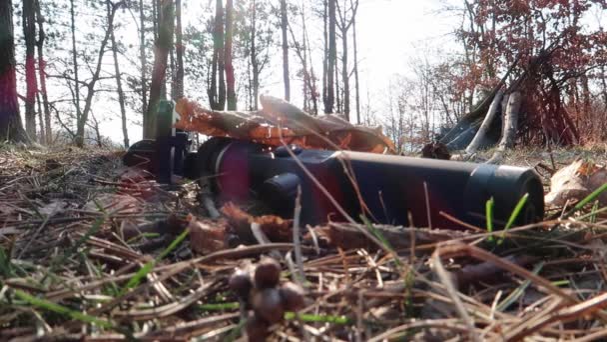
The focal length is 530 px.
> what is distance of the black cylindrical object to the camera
31.6 cm
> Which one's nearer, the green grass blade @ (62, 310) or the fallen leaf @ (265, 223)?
the green grass blade
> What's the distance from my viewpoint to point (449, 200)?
28.8 cm
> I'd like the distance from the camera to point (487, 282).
22.7 cm
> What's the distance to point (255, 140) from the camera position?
43.2 cm
